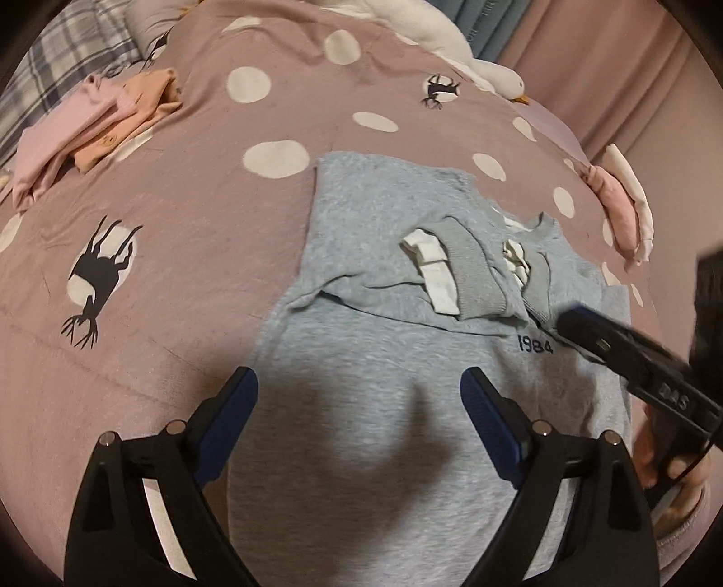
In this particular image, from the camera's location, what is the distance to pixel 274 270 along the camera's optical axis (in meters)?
0.174

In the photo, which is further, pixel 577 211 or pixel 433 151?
pixel 577 211

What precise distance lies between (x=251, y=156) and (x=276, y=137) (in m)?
0.048

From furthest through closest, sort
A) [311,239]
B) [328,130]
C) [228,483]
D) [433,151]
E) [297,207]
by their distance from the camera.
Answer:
[433,151], [328,130], [297,207], [311,239], [228,483]

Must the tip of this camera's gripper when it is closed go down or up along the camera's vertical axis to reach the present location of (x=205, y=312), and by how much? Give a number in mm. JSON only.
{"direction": "up", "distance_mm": 25}

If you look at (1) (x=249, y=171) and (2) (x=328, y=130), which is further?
(2) (x=328, y=130)

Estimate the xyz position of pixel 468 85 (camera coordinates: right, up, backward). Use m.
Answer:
(0.207, 0.410, -0.395)

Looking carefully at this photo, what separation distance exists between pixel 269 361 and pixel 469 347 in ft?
0.440

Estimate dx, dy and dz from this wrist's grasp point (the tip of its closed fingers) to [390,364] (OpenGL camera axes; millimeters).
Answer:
(17, -6, -28)

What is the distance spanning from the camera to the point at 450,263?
8.40 inches

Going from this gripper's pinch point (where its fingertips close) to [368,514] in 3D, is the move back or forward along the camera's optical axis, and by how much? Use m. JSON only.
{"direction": "back", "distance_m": 0.021}

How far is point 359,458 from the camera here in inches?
4.91

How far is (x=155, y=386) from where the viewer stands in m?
0.112

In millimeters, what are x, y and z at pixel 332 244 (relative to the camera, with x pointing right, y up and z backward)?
(-20, 34, -186)

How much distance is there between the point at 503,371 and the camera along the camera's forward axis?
0.183m

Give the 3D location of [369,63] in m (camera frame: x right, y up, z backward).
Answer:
(0.012, 0.392, -0.348)

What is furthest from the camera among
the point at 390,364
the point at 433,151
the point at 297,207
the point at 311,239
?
the point at 433,151

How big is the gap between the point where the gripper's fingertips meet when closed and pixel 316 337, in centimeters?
3.6

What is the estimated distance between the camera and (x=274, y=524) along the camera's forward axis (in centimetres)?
9.7

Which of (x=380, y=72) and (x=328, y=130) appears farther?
(x=380, y=72)

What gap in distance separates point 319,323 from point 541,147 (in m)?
0.572

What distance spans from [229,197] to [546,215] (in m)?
0.383

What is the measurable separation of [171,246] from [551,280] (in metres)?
0.327

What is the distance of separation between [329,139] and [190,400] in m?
0.287

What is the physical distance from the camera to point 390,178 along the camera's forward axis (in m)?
0.253

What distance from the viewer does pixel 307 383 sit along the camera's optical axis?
13.9 cm

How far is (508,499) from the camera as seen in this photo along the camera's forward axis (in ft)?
0.406
